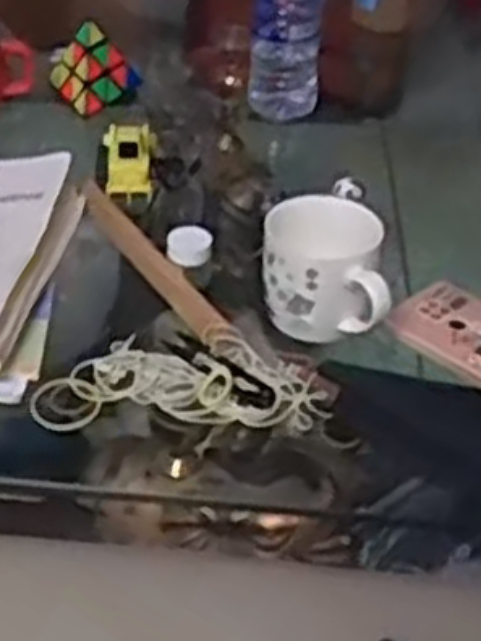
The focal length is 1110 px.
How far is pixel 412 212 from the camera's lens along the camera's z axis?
187.0 cm

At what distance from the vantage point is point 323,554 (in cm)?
85.6

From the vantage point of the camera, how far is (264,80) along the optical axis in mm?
1123

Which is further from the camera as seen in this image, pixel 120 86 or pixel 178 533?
pixel 120 86

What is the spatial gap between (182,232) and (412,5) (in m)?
0.650

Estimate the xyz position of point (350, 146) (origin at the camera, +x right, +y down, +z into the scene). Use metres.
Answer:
(0.181, -0.289, 1.856)

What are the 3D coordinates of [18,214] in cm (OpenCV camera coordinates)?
(-17.6, -8.5, 87.4)

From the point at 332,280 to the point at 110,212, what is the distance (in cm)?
24.1

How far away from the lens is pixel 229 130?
4.680 feet

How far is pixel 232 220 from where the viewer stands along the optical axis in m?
1.358

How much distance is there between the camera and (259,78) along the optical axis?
112.7cm

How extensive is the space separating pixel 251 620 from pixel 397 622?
91mm

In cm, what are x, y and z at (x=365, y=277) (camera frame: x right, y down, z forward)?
(8.4, -2.9, 75.9)

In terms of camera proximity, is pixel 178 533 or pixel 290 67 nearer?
pixel 178 533

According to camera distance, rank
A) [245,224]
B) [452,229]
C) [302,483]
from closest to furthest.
[302,483], [245,224], [452,229]

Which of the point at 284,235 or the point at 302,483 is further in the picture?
the point at 302,483

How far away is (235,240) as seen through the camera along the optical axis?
1.371 meters

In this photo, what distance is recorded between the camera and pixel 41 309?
0.822 metres

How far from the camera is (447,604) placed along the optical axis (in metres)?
0.714

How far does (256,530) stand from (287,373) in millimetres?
161

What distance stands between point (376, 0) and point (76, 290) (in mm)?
510

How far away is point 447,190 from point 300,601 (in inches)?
48.35

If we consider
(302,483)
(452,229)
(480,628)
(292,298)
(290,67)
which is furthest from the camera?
(452,229)
